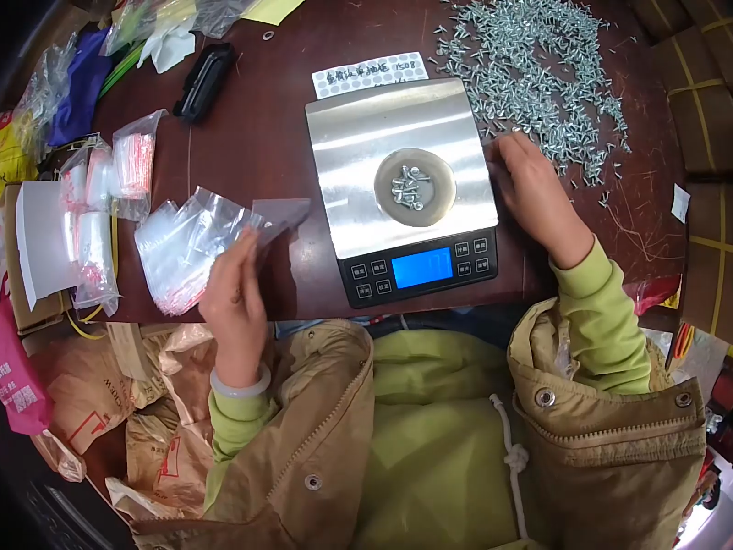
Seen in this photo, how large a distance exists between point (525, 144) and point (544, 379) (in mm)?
207

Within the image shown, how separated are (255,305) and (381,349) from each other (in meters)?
0.146

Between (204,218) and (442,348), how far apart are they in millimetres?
318

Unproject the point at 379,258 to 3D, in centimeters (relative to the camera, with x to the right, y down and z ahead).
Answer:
(1.3, -1.6, 27.6)

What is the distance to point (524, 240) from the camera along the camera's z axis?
0.285 m

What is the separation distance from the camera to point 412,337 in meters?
0.304

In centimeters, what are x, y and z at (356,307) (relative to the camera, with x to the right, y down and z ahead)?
(-1.1, 3.4, 30.1)

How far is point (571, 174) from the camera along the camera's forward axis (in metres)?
0.260

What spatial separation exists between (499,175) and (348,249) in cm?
16.8

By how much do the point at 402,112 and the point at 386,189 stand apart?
0.738 metres

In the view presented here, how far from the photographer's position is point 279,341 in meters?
0.419

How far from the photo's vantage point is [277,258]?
0.304 meters

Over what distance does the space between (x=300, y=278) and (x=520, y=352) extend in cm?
23.2

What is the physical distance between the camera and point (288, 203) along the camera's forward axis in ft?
0.942

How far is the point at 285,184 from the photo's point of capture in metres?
0.284

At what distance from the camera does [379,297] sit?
29.3cm

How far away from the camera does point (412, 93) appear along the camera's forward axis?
71.1 centimetres

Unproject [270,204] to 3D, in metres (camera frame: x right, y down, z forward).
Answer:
(-0.106, -0.077, 0.290)
